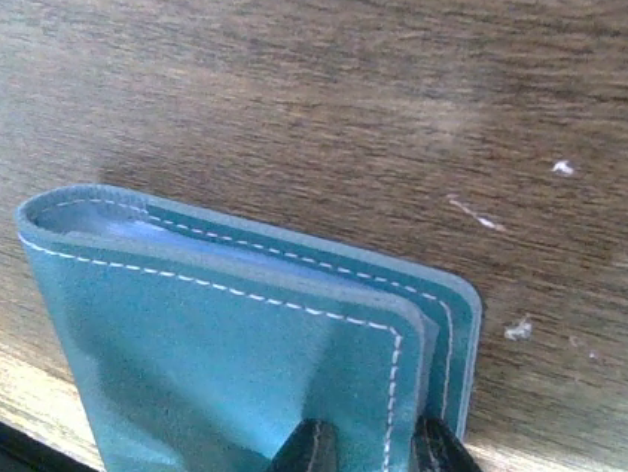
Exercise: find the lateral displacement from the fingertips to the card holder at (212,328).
left by 2.6 cm

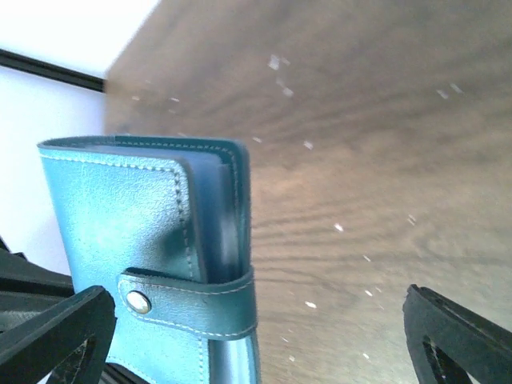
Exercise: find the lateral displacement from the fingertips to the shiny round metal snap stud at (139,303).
left by 4.2 cm

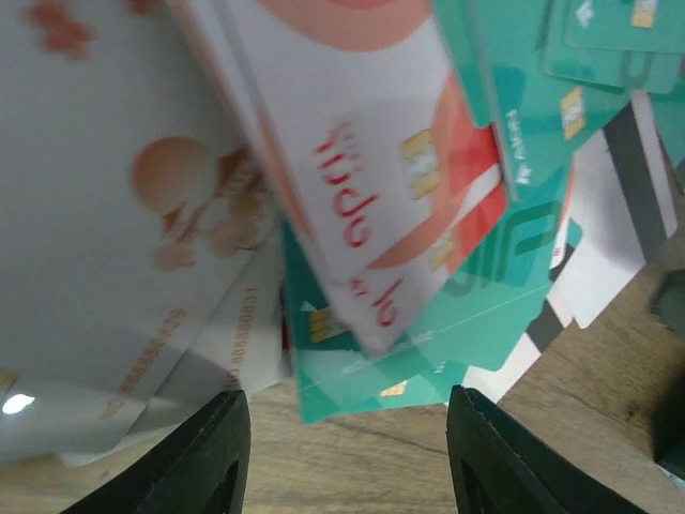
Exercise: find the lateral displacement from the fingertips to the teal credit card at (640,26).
right by 7.0 cm

